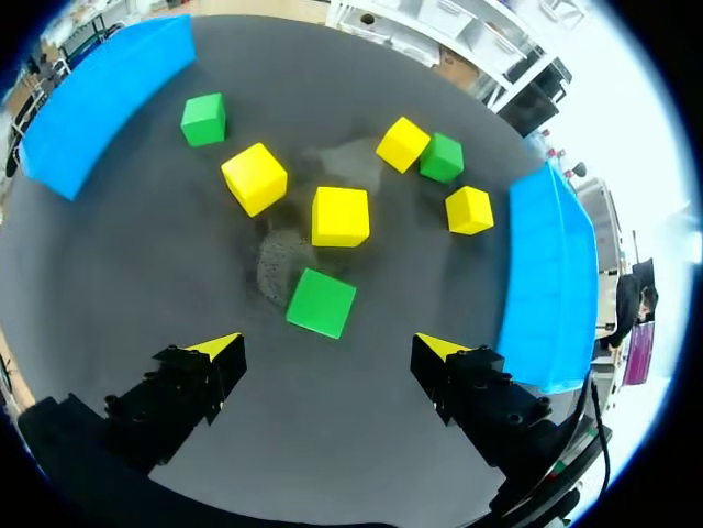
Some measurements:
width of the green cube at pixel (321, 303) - 3.0 cm
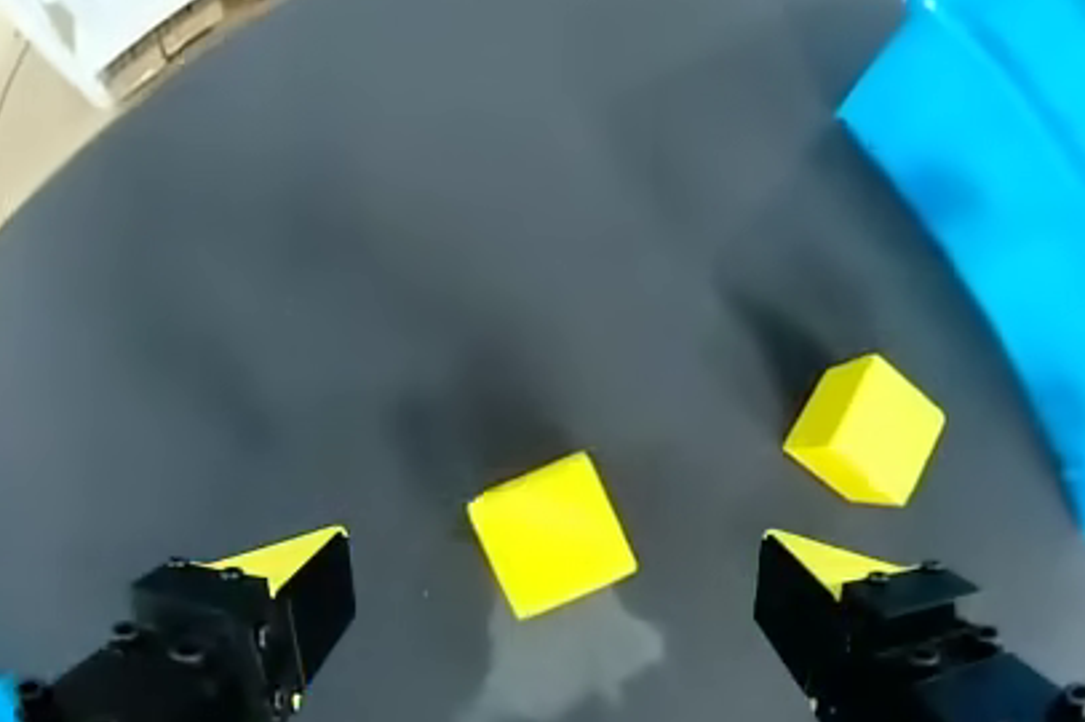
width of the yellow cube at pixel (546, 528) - 3.1 cm
